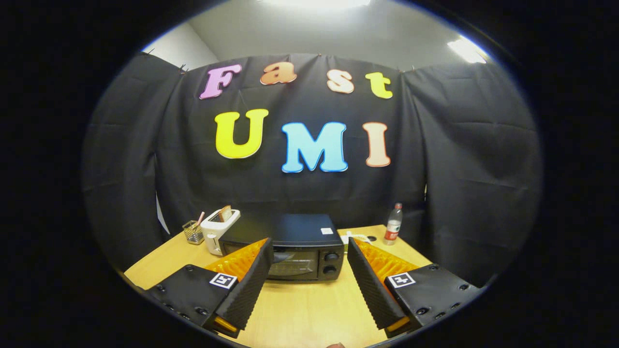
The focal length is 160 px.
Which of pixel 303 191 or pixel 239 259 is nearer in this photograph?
pixel 239 259

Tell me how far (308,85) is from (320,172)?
667mm

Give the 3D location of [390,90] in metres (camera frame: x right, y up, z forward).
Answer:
(0.600, 0.801, 0.927)

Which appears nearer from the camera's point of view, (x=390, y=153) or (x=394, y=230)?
(x=394, y=230)

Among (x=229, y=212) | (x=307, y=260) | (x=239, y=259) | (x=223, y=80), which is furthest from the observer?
(x=223, y=80)

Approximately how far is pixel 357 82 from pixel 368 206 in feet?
3.275

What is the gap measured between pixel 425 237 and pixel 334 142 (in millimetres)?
887

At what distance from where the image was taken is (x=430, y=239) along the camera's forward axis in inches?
27.25

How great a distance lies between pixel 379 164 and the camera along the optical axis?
932 millimetres

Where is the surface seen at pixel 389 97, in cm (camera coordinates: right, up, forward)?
(57.0, 71.3, 93.3)

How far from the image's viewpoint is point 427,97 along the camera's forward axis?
2.392ft

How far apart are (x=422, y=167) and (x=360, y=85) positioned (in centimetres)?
78.5

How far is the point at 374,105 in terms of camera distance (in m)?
0.921

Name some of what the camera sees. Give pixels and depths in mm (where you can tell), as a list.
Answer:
- plastic bottle [393,224]: 584 mm
- small wire basket [193,232]
- white pop-up toaster [219,229]: 435 mm
- black toaster oven [295,246]: 355 mm
- wooden table [309,304]

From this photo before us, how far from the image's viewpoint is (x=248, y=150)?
2.774 feet

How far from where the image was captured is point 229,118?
81.5 centimetres

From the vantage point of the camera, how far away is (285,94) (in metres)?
0.857

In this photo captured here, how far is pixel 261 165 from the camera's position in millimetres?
858
